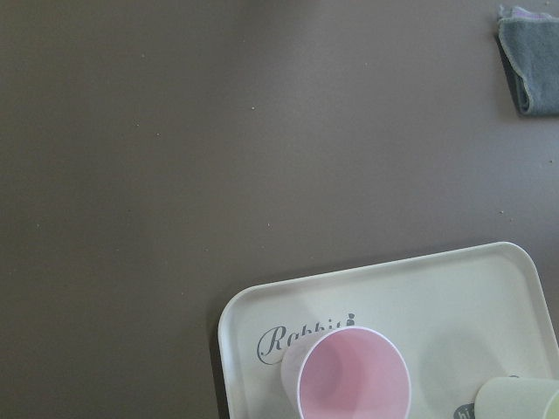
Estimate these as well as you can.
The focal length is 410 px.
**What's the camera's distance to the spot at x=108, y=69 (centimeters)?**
34.3 centimeters

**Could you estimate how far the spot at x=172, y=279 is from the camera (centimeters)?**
32.0 centimeters

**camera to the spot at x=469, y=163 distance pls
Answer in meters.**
0.413 meters

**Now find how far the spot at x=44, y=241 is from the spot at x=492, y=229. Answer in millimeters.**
400 millimeters

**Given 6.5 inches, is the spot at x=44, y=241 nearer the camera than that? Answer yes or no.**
no

